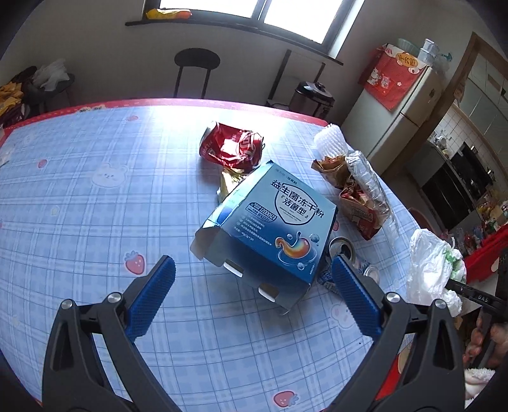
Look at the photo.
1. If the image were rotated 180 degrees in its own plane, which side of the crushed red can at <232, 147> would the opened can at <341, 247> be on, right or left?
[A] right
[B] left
B
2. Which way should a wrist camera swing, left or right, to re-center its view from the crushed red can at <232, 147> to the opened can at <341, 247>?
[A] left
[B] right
B
